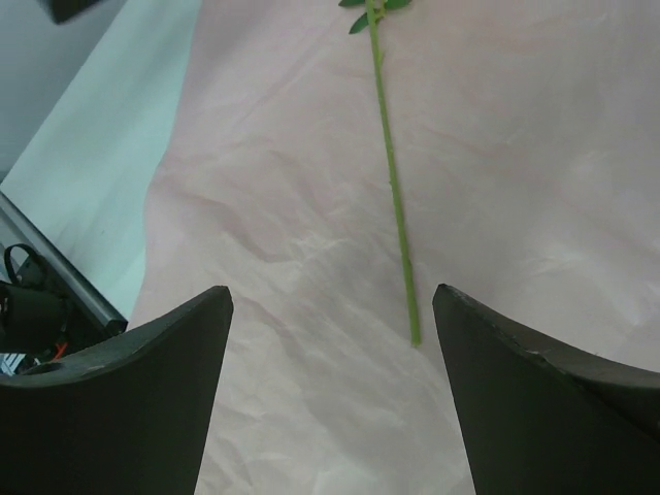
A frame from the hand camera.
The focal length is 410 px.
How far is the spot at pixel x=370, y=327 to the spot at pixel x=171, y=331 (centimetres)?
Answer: Roughly 21.5cm in a straight line.
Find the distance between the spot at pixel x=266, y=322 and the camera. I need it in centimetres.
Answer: Approximately 32.9cm.
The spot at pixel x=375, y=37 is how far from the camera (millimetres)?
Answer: Estimated at 373mm.
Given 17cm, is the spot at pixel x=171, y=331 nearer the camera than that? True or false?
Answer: true
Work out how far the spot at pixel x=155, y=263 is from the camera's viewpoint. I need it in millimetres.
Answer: About 391mm.
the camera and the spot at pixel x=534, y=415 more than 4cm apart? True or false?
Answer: true
